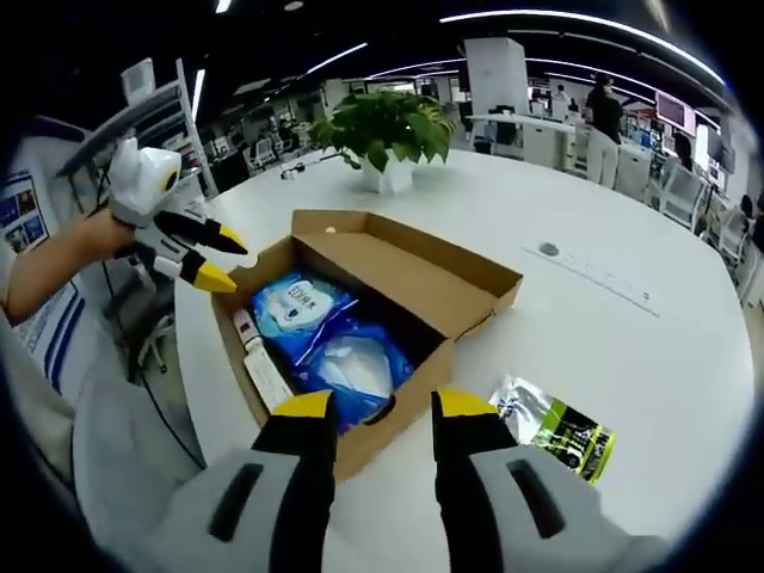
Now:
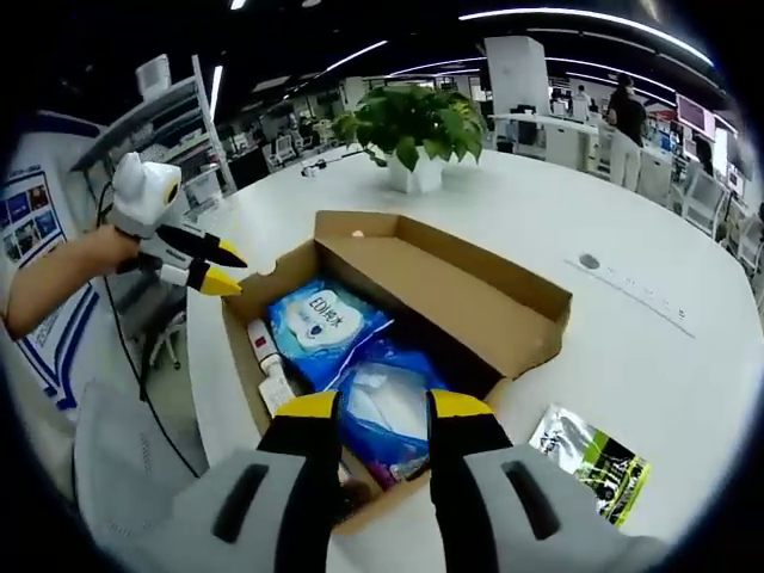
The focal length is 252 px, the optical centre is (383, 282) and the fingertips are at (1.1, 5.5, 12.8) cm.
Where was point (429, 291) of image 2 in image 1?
[389, 276]
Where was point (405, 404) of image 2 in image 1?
[367, 368]
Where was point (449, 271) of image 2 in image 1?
[410, 259]
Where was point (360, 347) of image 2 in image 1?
[329, 322]
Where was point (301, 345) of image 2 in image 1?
[280, 327]
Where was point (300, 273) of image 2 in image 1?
[279, 267]
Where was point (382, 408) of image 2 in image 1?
[347, 373]
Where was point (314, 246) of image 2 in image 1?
[291, 242]
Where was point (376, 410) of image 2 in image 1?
[342, 374]
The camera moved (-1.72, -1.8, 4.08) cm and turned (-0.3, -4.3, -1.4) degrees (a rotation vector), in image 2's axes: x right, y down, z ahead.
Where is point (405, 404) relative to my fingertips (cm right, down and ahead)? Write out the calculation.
Match in image 1: (367, 368)
Lens distortion: too large to triangulate
Depth by eye ~ 18.4 cm
Right of the camera ~ 1.8 cm
Down from the camera ~ 9.7 cm
Offset = (right, down, depth) - fingertips = (1.8, 9.7, 18.4) - (1.1, 5.5, 12.8) = (0.7, 4.2, 5.6) cm
Would the fingertips close on that exact spot? no
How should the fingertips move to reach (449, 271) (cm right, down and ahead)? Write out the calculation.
Match in image 1: (410, 259)
Lens distortion: too large to triangulate
Depth by eye ~ 31.4 cm
Right of the camera ~ 8.4 cm
Down from the camera ~ -1.4 cm
Offset = (right, down, depth) - fingertips = (8.4, -1.4, 31.4) - (1.1, 5.5, 12.8) = (7.3, -6.9, 18.6) cm
Would the fingertips close on that exact spot? no
